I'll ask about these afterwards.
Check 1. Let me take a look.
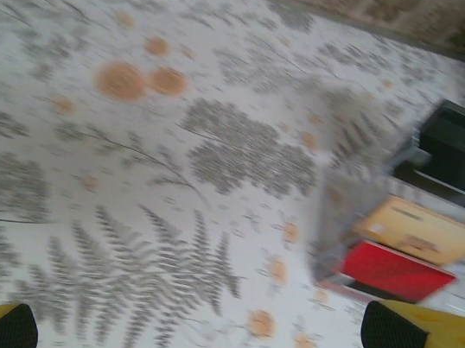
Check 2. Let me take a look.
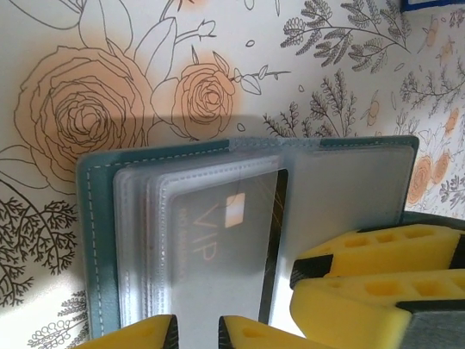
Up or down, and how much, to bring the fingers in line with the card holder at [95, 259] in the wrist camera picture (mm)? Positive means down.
-14

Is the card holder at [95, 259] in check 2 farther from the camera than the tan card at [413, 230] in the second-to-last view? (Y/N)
N

